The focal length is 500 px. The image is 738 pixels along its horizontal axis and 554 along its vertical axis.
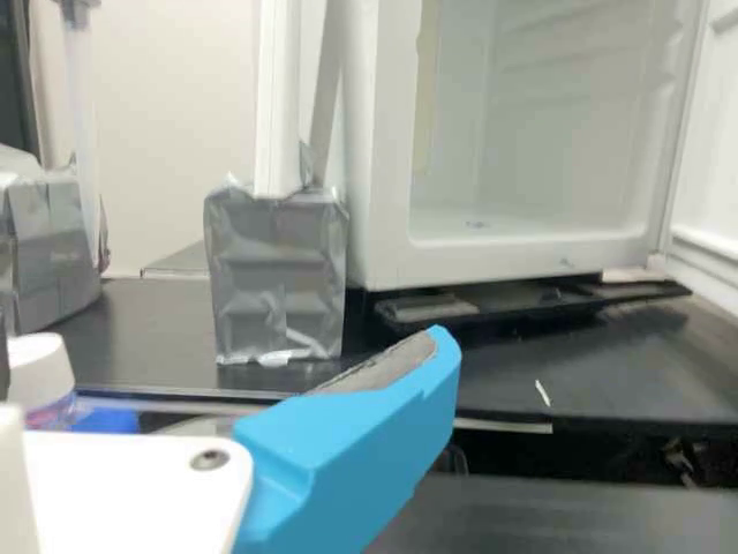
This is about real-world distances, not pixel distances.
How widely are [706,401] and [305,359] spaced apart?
0.253 m

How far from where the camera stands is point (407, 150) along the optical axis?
363mm

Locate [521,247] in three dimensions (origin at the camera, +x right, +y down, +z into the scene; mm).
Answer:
(127, -25, 431)

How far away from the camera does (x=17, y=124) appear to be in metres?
0.671

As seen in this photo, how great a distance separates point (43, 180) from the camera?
392 mm

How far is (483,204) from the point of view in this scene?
2.305 feet

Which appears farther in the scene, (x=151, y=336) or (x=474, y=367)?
(x=151, y=336)

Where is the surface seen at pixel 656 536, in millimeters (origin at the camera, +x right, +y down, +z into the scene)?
(106, 98, 191)

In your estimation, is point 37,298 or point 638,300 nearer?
point 37,298

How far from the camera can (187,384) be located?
0.314m

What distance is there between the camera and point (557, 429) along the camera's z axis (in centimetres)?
28.8

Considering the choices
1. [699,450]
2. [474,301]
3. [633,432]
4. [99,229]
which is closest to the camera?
[633,432]

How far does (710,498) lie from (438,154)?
53.9cm

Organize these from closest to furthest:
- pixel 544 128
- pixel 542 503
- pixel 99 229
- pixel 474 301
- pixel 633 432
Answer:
pixel 542 503 < pixel 633 432 < pixel 99 229 < pixel 474 301 < pixel 544 128

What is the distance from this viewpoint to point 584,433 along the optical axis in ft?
0.958

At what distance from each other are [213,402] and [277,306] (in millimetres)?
73

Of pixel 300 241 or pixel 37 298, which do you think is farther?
pixel 37 298

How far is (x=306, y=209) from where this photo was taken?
326mm

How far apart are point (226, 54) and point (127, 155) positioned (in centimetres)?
22.3

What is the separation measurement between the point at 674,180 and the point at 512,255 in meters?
0.176

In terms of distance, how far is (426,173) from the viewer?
682 mm

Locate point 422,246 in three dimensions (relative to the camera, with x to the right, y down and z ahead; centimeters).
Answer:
(3.8, -2.3, 38.5)

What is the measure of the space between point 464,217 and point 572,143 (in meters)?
0.147
